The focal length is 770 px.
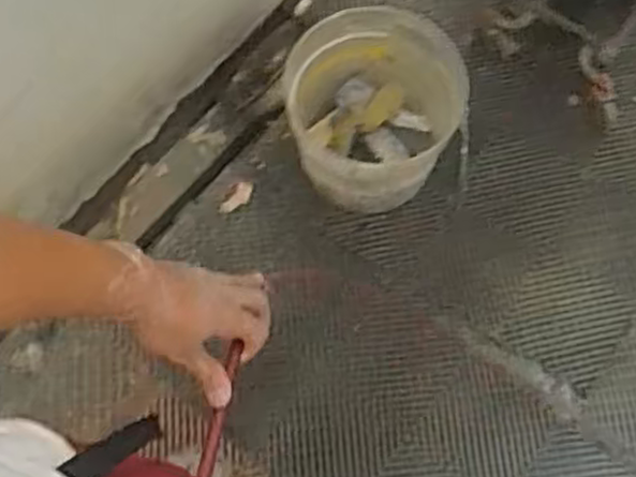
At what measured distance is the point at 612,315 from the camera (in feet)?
4.764

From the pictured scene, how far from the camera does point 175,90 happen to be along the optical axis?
1600 millimetres

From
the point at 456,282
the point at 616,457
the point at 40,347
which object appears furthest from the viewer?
the point at 40,347

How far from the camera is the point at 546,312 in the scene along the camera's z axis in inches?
57.80

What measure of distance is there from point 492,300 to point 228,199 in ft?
1.806

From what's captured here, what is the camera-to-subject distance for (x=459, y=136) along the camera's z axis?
1.536 meters

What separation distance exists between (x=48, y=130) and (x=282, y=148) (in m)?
0.471

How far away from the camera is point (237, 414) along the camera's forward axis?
142.2 centimetres

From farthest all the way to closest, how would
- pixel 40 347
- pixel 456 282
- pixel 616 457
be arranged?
pixel 40 347 > pixel 456 282 > pixel 616 457

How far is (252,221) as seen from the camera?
59.91 inches

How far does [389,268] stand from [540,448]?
0.426m

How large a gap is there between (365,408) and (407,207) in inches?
15.68

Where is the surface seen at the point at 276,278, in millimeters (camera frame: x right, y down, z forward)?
(-78, 73, 1504)

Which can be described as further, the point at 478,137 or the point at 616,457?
the point at 478,137

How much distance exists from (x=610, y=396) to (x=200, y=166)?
0.954 meters

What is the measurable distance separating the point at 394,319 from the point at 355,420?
0.200 meters

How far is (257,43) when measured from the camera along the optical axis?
170.6cm

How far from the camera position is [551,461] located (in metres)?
1.379

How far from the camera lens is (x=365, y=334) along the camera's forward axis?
4.891 ft

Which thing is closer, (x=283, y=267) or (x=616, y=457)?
(x=616, y=457)

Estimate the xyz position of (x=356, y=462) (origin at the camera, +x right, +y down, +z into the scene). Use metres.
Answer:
(0.072, 0.395, 1.416)

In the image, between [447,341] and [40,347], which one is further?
[40,347]

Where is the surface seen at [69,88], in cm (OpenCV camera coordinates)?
(-40.0, -24.5, 125.5)
